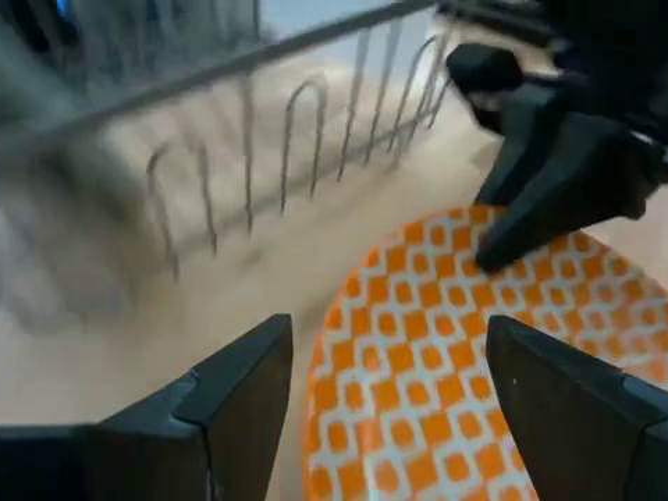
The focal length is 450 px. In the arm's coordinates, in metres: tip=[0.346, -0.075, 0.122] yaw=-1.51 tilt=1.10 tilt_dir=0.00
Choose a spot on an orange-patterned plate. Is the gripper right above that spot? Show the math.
Orange-patterned plate: at (422, 292)
Going straight down, the gripper lands at: (344, 493)
Gap right in the picture ≈ 0.026 m
Gap up in the picture ≈ 0.059 m
Picture right, in the arm's axes = (cos(yaw), sin(yaw)) = (cos(-1.51), sin(-1.51)) = (0.061, -0.998)
Picture up, in the arm's axes = (-sin(yaw), cos(yaw)) = (0.998, 0.061)
Move = gap right · picture right + gap up · picture up = 0.026 · (0.061, -0.998) + 0.059 · (0.998, 0.061) = (0.060, -0.022) m
New position = tip + move = (0.346, -0.075) + (0.060, -0.022) = (0.406, -0.097) m
Length of the move = √(0.060² + (-0.022)²) = 0.064 m
Lined up (within 0.02 m)? 0.064 ≥ 0.02, so no
